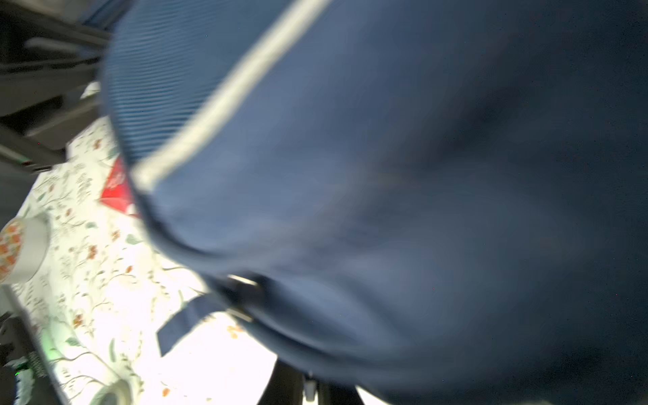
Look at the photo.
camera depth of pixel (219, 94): 7 centimeters
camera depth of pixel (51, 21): 13 centimeters
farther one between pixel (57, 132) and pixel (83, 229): pixel (83, 229)
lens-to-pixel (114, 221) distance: 30 centimeters
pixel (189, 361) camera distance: 21 centimeters
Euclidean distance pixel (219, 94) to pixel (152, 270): 26 centimeters
